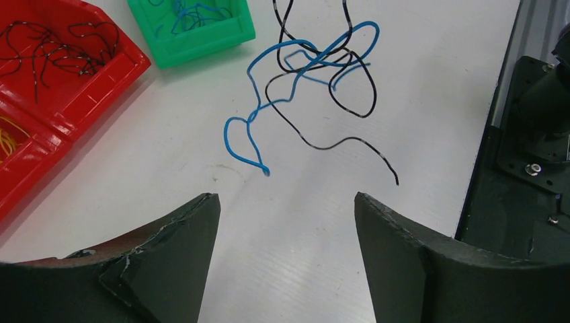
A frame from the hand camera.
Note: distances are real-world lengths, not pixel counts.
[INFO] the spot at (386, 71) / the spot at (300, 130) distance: 14.6 centimeters
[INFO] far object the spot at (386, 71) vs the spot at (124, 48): The spot at (386, 71)
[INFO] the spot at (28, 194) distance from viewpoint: 28.3 centimeters
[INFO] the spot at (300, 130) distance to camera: 32.6 centimeters
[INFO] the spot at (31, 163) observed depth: 25.8 centimeters
